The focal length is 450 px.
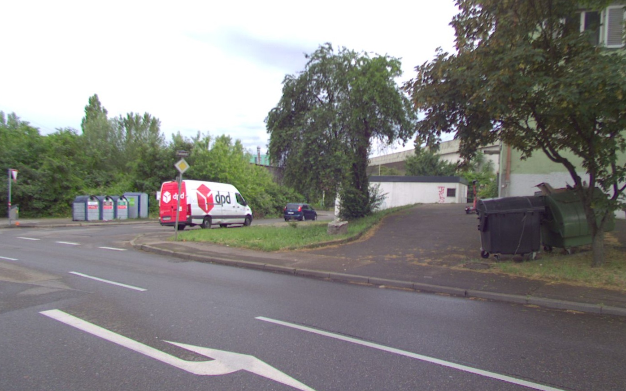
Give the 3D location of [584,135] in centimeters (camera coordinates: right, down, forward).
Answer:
(552, -118, 903)

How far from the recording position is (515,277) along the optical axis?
8.64m

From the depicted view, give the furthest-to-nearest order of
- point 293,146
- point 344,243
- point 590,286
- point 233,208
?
point 233,208, point 293,146, point 344,243, point 590,286

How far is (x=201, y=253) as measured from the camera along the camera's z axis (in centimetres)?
1320

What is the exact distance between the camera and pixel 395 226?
15558mm

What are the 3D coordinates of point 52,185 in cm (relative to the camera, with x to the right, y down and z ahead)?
(-2059, -75, 3561)

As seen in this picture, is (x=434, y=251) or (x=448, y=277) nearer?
(x=448, y=277)

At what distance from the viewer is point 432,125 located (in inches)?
353

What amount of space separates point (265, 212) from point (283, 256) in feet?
112

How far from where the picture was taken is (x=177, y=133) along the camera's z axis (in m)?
46.6

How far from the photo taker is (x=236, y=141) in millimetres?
68319

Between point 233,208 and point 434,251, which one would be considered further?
point 233,208

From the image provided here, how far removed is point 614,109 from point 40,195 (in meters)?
38.1

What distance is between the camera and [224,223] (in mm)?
25466

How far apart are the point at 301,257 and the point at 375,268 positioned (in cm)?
244

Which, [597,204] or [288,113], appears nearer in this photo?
[597,204]

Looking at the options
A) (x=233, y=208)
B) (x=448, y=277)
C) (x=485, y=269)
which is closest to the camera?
(x=448, y=277)

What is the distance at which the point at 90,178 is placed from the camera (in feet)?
124

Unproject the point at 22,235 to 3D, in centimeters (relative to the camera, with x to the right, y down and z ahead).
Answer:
(-1372, 184, 2126)

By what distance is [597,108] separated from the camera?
827 cm

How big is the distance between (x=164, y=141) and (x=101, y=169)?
25.5 feet

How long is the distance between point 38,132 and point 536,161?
4593 cm

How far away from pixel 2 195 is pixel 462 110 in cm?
3745
